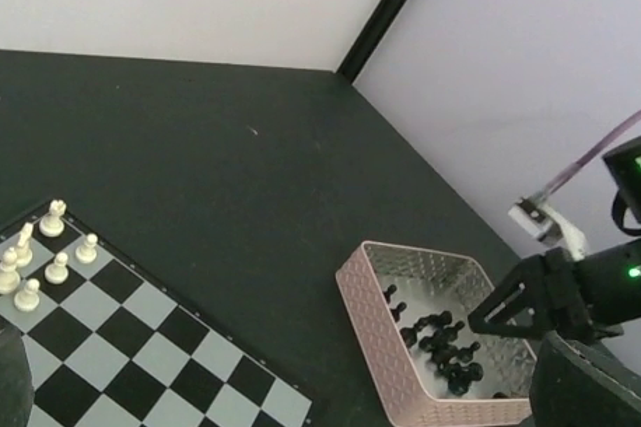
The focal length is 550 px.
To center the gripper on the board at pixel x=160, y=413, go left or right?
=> Left
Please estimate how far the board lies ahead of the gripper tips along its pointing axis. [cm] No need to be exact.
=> Approximately 18 centimetres
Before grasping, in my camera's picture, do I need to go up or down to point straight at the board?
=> Down
